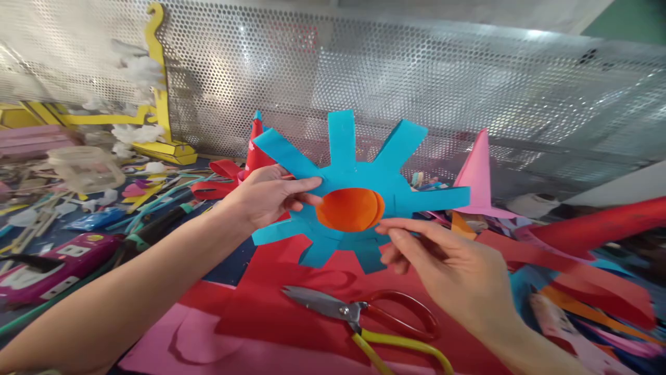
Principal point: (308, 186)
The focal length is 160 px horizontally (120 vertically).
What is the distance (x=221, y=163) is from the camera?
1.546ft

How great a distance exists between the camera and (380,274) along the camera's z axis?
0.28 meters

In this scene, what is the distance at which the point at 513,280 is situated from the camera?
294 millimetres

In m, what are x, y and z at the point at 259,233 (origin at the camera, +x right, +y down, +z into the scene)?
(-0.071, 0.091, 0.239)

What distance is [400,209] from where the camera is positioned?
0.20 metres

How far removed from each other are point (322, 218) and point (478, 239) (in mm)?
371

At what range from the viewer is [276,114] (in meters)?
0.48

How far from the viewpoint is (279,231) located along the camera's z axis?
0.23 meters

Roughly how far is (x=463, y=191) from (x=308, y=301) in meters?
0.28

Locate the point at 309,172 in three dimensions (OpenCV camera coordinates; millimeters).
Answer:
(2, -22, 206)

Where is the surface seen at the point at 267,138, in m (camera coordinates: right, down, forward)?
(-0.045, -0.069, 0.180)

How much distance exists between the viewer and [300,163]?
0.20m

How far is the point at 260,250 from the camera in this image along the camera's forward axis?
294mm

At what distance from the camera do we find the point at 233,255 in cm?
28.3

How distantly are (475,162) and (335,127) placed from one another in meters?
0.46
